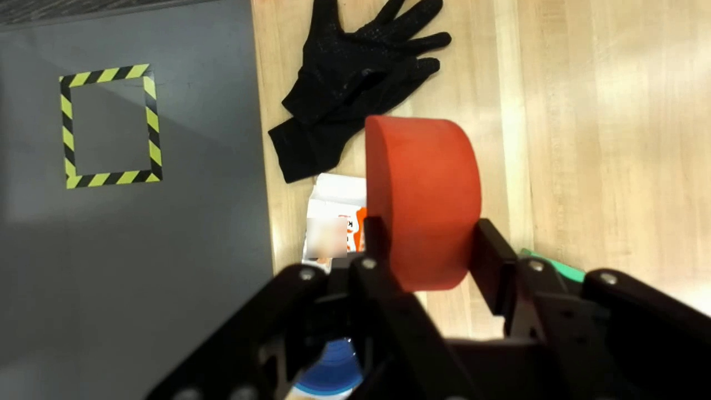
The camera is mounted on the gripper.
Seen from the camera, the surface at (34,185) lies at a depth of 75 in.
Seen from the camera, the blue bowl near (331,366) lies at a depth of 20 in.
Seen from the camera, the red half-round block near (427,183) lies at a depth of 6 in.
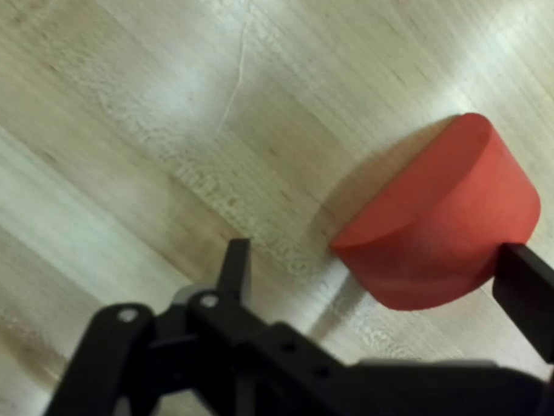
Seen from the camera, the red half-round block near (443,226) lies at a depth of 6 in.
Seen from the camera, the surface at (434,47) lies at a depth of 7 in.
Seen from the camera, the surface at (430,164) lies at a depth of 7 in.
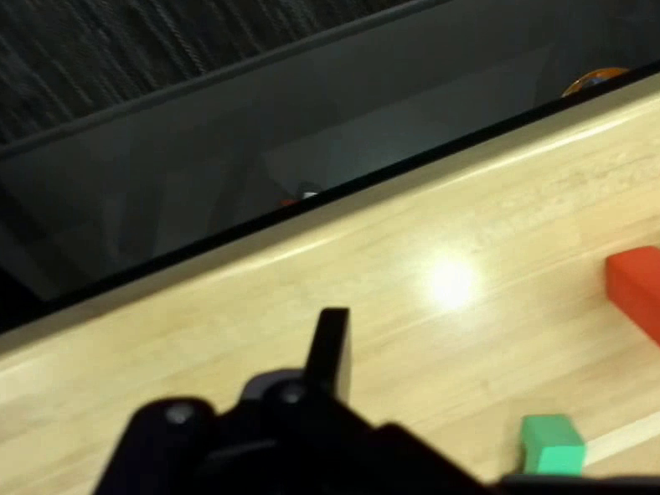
Seen from the camera, the surface at (612,409) lies at a depth of 18 in.
Seen from the camera, the wooden table near (409,299) lies at a depth of 16 in.
Seen from the camera, the surface at (603,40) lies at a depth of 52 in.
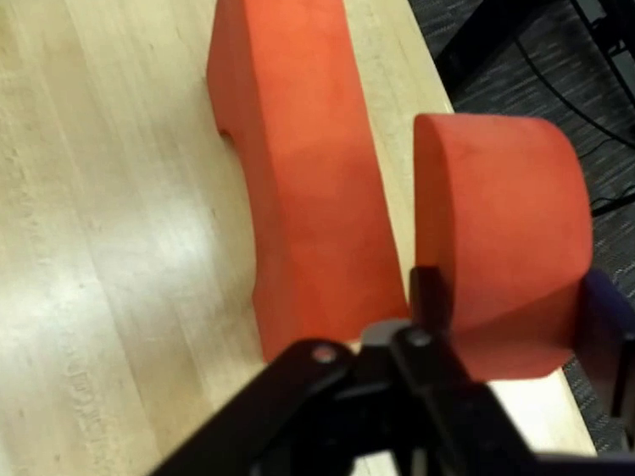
Seen from the camera, the arch near (309,164) lies at a depth of 8 in.
Seen from the camera, the surface at (288,445) lies at a depth of 4 in.
Seen from the camera, the red half-round block near (513,207) lies at a depth of 6 in.
